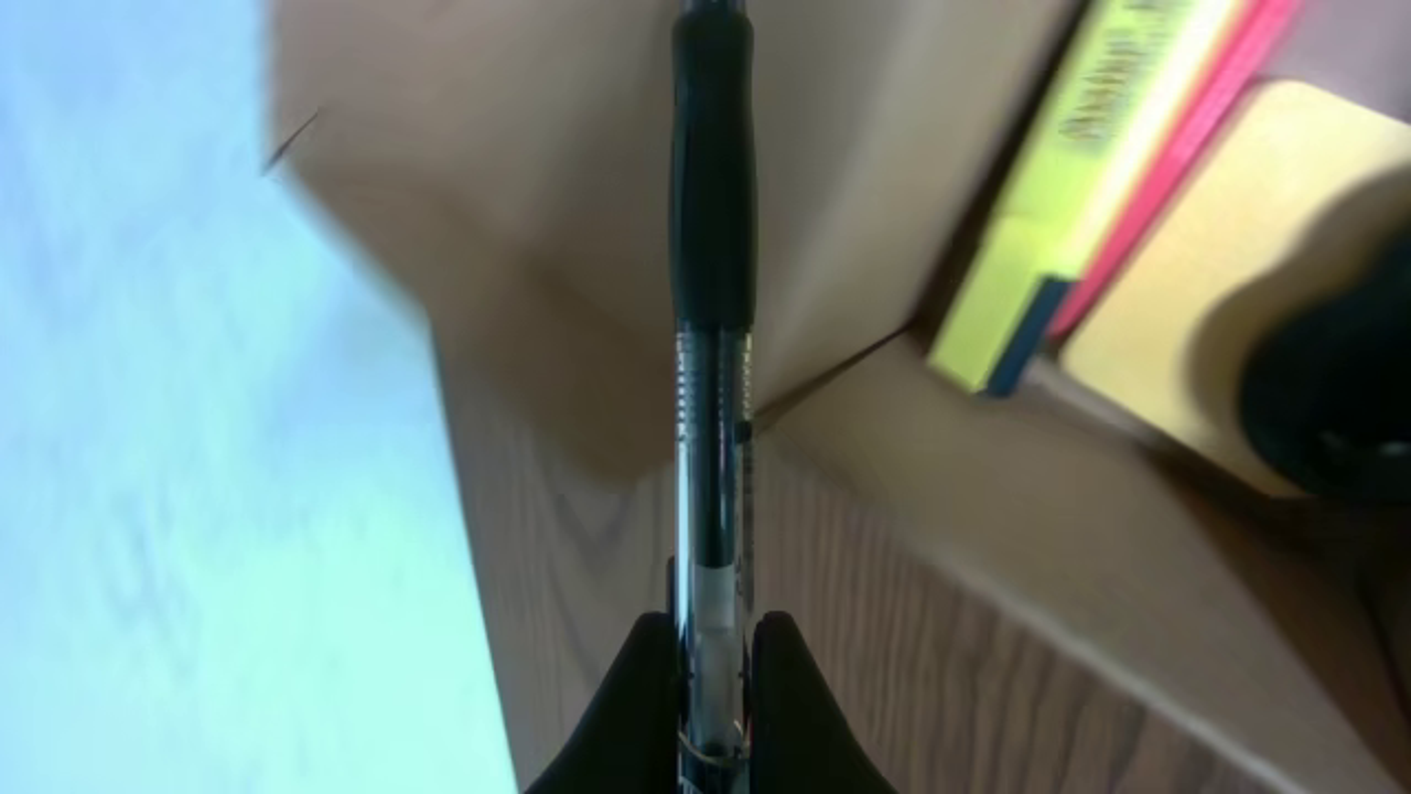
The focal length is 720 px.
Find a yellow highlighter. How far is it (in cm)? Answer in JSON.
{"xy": [1143, 47], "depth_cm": 14.4}
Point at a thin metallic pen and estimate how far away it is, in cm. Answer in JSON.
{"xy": [722, 647], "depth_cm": 8.0}
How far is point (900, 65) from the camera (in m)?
0.12
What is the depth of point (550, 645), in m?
0.39
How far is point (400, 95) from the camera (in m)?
0.18
